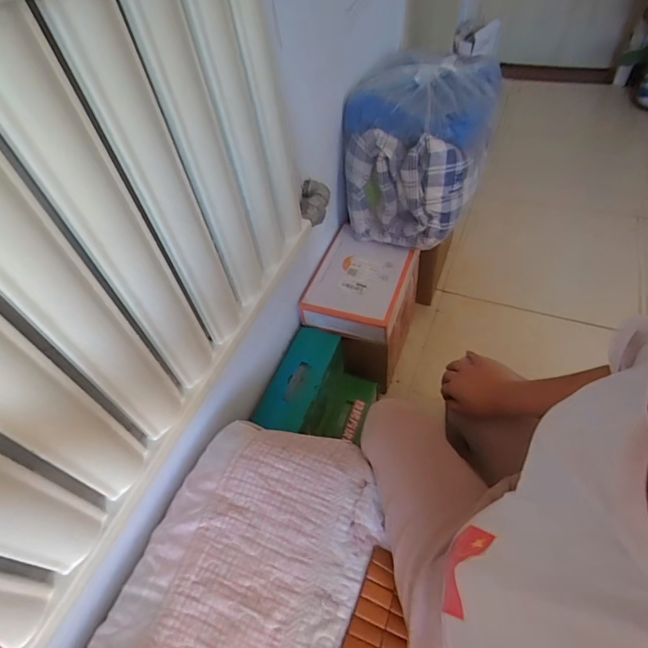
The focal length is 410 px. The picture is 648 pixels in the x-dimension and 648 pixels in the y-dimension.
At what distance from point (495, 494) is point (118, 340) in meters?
0.513

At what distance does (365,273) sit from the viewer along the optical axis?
3.492 ft

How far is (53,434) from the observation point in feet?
1.365

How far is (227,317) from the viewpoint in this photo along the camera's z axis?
2.166ft

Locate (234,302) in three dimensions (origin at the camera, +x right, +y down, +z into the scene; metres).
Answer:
(-0.146, -0.034, 0.672)

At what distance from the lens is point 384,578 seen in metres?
0.578

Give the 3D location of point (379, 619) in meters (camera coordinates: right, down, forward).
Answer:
(0.073, 0.393, 0.549)

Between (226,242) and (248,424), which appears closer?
(226,242)

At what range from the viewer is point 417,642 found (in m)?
0.483

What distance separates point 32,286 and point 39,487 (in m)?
0.203

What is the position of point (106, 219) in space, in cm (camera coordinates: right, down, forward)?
(-21.9, -10.6, 41.6)

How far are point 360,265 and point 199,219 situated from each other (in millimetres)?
584

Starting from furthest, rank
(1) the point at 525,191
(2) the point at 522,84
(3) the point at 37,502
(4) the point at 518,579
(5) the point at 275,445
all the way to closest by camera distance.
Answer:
(2) the point at 522,84, (1) the point at 525,191, (5) the point at 275,445, (3) the point at 37,502, (4) the point at 518,579

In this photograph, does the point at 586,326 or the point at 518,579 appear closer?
the point at 518,579

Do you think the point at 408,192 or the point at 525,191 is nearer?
the point at 408,192

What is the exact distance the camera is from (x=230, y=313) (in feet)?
2.182

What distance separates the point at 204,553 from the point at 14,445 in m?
0.332

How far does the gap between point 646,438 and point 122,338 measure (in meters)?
0.487

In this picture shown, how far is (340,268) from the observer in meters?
1.081

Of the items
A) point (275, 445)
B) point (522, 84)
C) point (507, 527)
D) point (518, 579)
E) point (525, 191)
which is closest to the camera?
point (518, 579)

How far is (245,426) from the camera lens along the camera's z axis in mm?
759

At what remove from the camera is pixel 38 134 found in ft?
1.109

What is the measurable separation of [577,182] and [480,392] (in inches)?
70.92
